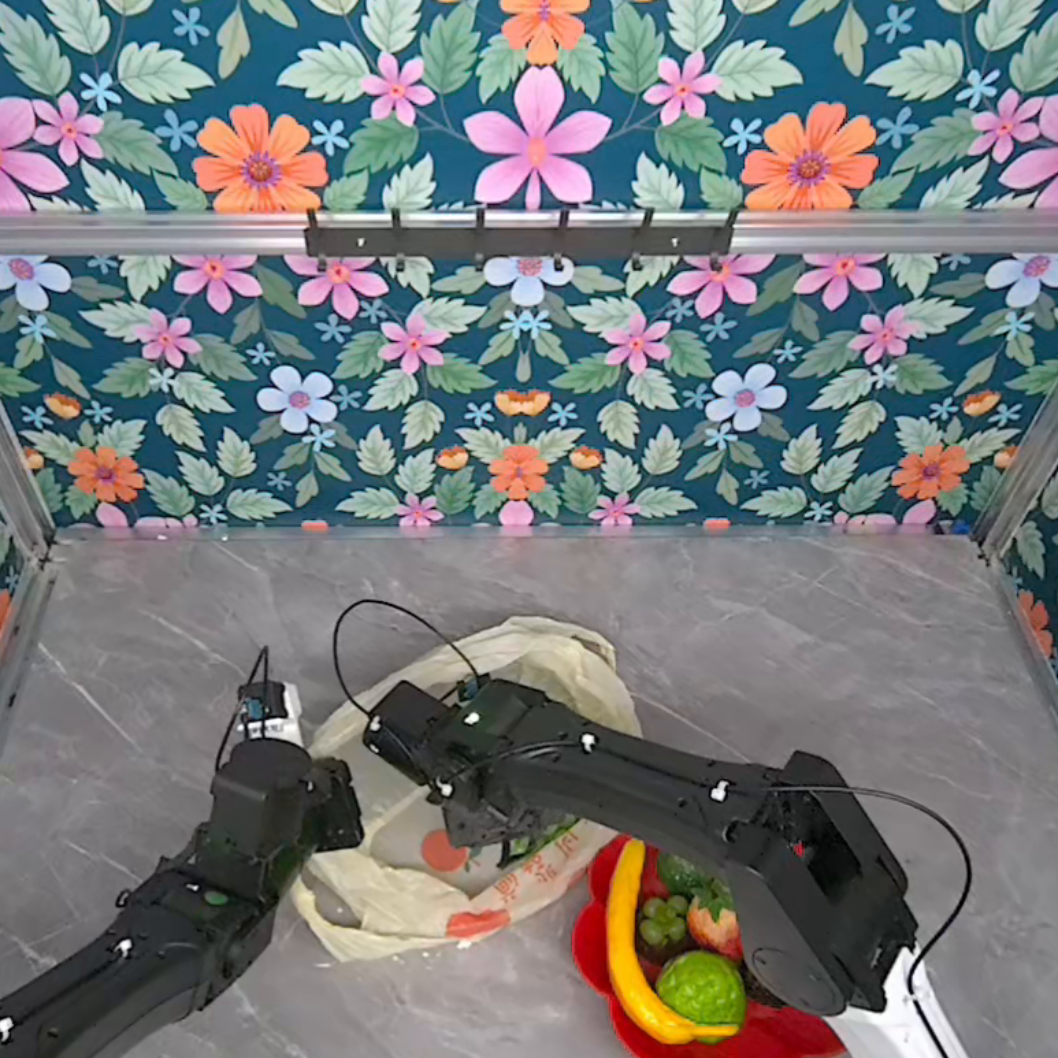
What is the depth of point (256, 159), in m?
0.91
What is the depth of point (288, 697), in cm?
80.2
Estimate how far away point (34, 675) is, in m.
1.11
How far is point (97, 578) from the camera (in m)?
1.21
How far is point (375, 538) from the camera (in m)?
1.25
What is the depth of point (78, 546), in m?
1.23
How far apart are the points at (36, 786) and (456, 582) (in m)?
0.51
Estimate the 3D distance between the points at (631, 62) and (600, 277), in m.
0.21
